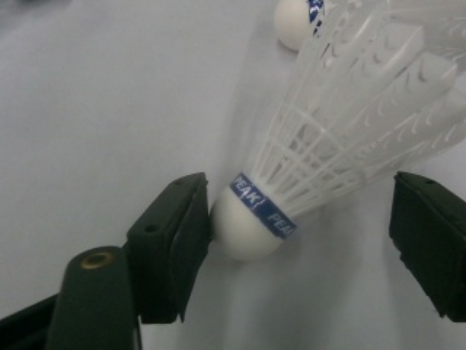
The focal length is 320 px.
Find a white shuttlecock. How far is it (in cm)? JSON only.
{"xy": [373, 111], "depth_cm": 7.2}
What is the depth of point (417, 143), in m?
0.075
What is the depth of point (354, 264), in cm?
11.7
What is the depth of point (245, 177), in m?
0.088
